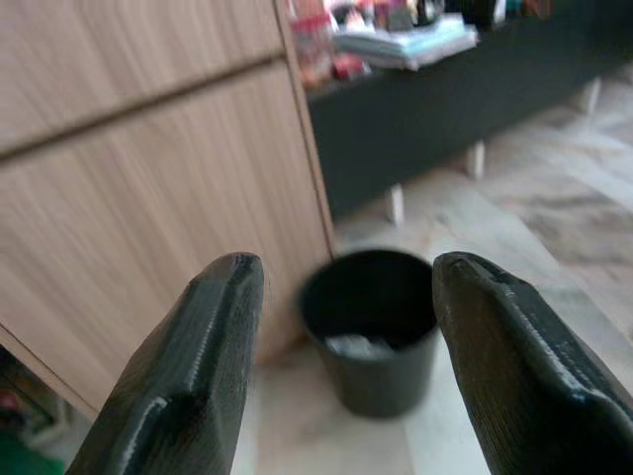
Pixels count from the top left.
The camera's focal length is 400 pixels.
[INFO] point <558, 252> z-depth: 46.3 in
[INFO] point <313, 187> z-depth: 31.1 in
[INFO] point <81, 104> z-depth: 20.3 in
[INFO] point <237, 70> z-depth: 23.9 in
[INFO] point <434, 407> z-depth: 35.0 in
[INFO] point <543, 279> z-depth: 43.5 in
